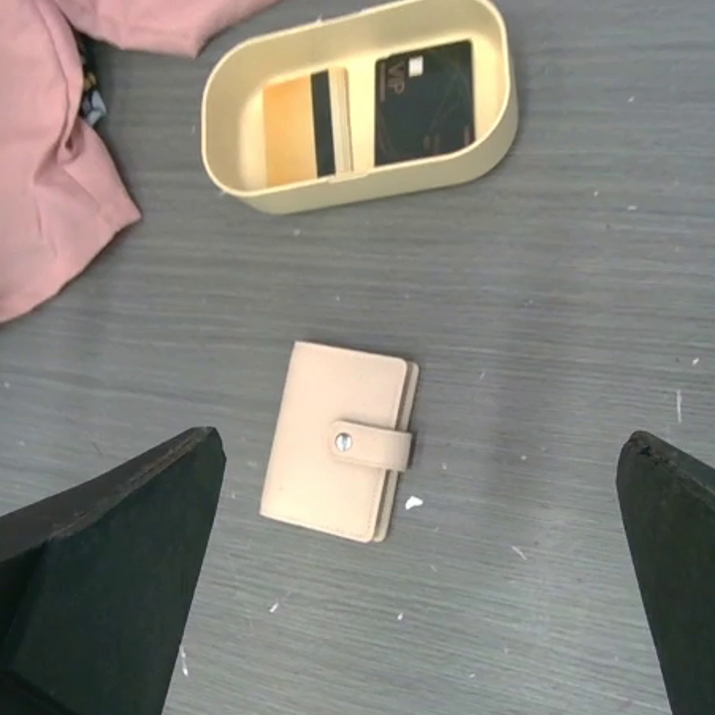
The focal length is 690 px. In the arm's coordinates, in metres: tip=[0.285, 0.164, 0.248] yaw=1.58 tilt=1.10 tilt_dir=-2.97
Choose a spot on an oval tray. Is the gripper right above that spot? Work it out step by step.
Oval tray: pixel (367, 189)
Where the gripper would land: (553, 481)
Offset right in the picture ≈ -0.097 m
Offset up in the picture ≈ 0.169 m
Picture right, in the arm's axes = (cos(yaw), sin(yaw)) = (cos(1.58), sin(1.58)) = (-0.009, 1.000)
Picture up, in the arm's axes = (-sin(yaw), cos(yaw)) = (-1.000, -0.009)
Move = offset right × picture right + offset up × picture up = -0.097 × (-0.009, 1.000) + 0.169 × (-1.000, -0.009) = (-0.168, -0.099) m
Target = tip + move = (0.285, 0.164) + (-0.168, -0.099) = (0.117, 0.065) m
Distance to move = √((-0.168)² + (-0.099)²) = 0.195 m
Lined up (within 0.02 m)? 0.195 ≥ 0.02, so no
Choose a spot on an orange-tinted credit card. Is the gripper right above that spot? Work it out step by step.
Orange-tinted credit card: pixel (295, 126)
Where the gripper would land: (553, 481)
Offset right in the picture ≈ -0.152 m
Offset up in the picture ≈ 0.224 m
Picture right, in the arm's axes = (cos(yaw), sin(yaw)) = (cos(1.58), sin(1.58)) = (-0.009, 1.000)
Picture up, in the arm's axes = (-sin(yaw), cos(yaw)) = (-1.000, -0.009)
Move = offset right × picture right + offset up × picture up = -0.152 × (-0.009, 1.000) + 0.224 × (-1.000, -0.009) = (-0.223, -0.154) m
Target = tip + move = (0.285, 0.164) + (-0.223, -0.154) = (0.062, 0.010) m
Distance to move = √((-0.223)² + (-0.154)²) = 0.271 m
Lined up (within 0.02 m)? 0.271 ≥ 0.02, so no
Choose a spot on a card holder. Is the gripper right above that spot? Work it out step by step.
Card holder: pixel (338, 441)
Where the gripper would land: (553, 481)
Offset right in the picture ≈ -0.116 m
Offset up in the picture ≈ 0.022 m
Picture right, in the arm's axes = (cos(yaw), sin(yaw)) = (cos(1.58), sin(1.58)) = (-0.009, 1.000)
Picture up, in the arm's axes = (-sin(yaw), cos(yaw)) = (-1.000, -0.009)
Move = offset right × picture right + offset up × picture up = -0.116 × (-0.009, 1.000) + 0.022 × (-1.000, -0.009) = (-0.021, -0.116) m
Target = tip + move = (0.285, 0.164) + (-0.021, -0.116) = (0.264, 0.048) m
Distance to move = √((-0.021)² + (-0.116)²) = 0.118 m
Lined up (within 0.02 m)? 0.118 ≥ 0.02, so no
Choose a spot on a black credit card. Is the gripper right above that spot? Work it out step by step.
Black credit card: pixel (425, 102)
Where the gripper would land: (553, 481)
Offset right in the picture ≈ -0.065 m
Offset up in the picture ≈ 0.227 m
Picture right, in the arm's axes = (cos(yaw), sin(yaw)) = (cos(1.58), sin(1.58)) = (-0.009, 1.000)
Picture up, in the arm's axes = (-sin(yaw), cos(yaw)) = (-1.000, -0.009)
Move = offset right × picture right + offset up × picture up = -0.065 × (-0.009, 1.000) + 0.227 × (-1.000, -0.009) = (-0.226, -0.067) m
Target = tip + move = (0.285, 0.164) + (-0.226, -0.067) = (0.059, 0.097) m
Distance to move = √((-0.226)² + (-0.067)²) = 0.236 m
Lined up (within 0.02 m)? 0.236 ≥ 0.02, so no
